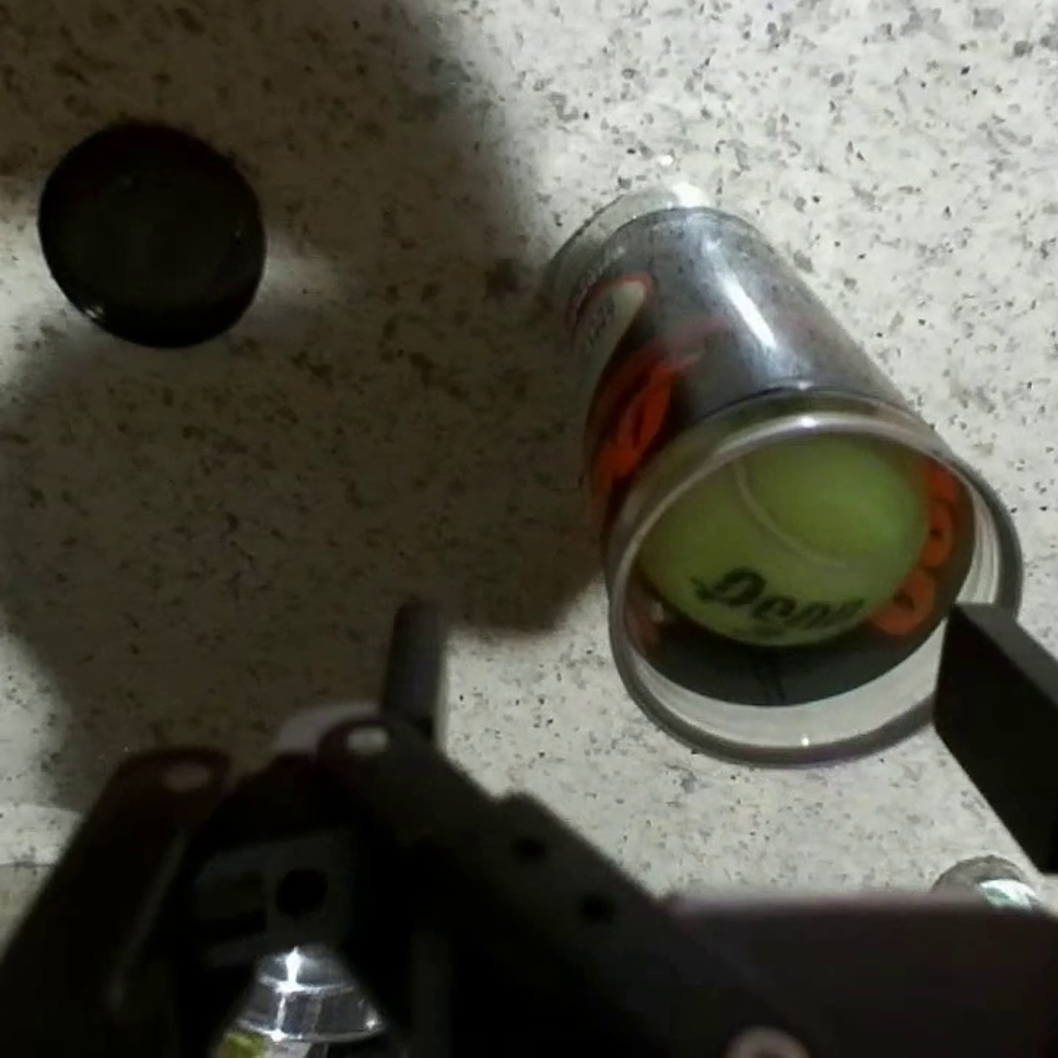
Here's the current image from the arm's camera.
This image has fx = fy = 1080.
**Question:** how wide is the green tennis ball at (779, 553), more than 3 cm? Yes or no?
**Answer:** Yes.

